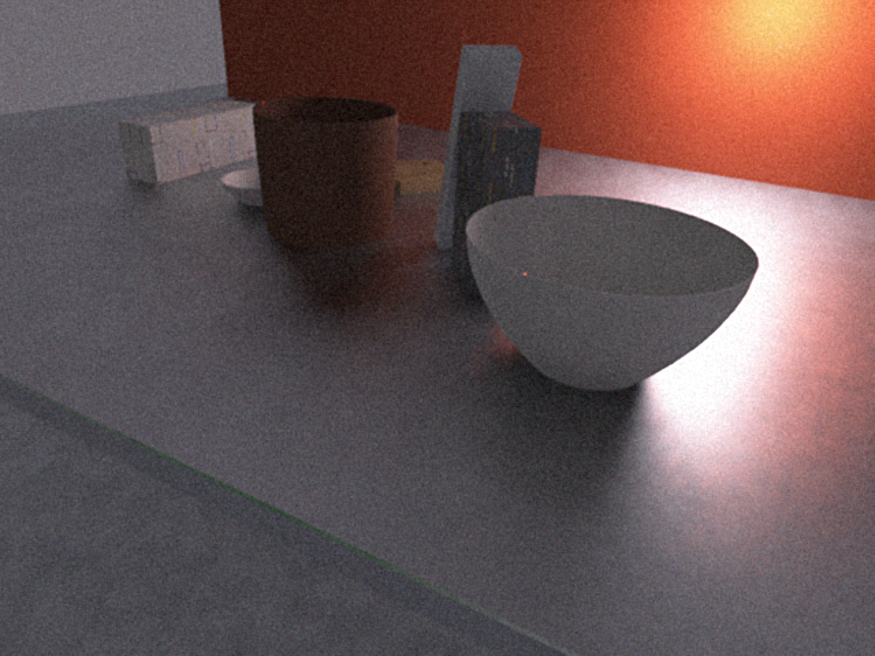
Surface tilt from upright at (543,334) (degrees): 26°
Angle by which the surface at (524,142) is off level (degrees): 90°
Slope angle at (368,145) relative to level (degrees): 89°
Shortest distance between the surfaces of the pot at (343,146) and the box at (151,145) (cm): 24.3 cm
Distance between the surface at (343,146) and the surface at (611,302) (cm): 44.5 cm
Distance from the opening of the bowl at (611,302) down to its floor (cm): 11.5 cm
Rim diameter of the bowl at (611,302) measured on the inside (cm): 24.5 cm
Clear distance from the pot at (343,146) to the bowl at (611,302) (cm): 23.4 cm
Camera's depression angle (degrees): 28°
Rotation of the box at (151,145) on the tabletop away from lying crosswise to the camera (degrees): 63°
